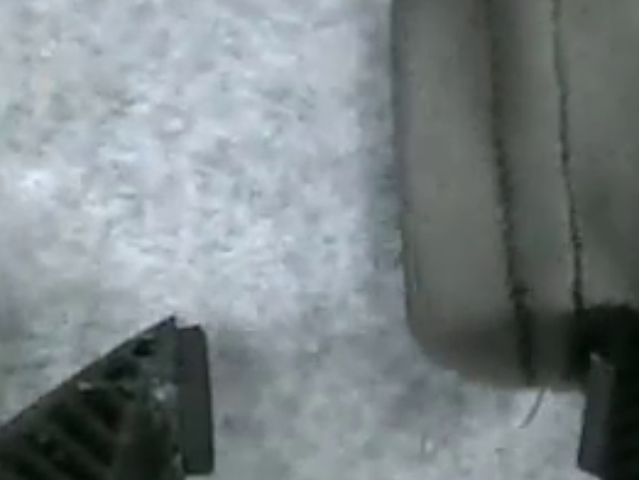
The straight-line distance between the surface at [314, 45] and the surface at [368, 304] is 3.4cm.
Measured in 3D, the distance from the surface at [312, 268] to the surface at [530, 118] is 3.1cm.
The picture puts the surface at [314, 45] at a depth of 12.1cm.
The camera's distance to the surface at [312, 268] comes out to 13.5cm.
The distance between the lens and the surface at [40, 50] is 12.1cm.
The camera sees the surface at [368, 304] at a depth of 13.7cm.
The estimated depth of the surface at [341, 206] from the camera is 13.1cm.
